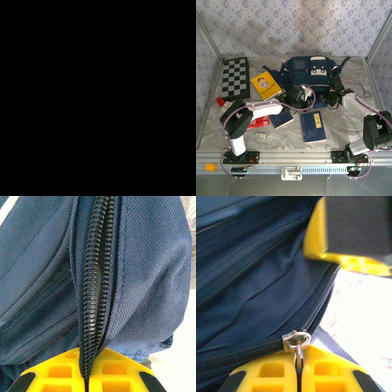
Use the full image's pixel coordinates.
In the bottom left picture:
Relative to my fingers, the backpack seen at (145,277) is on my right.
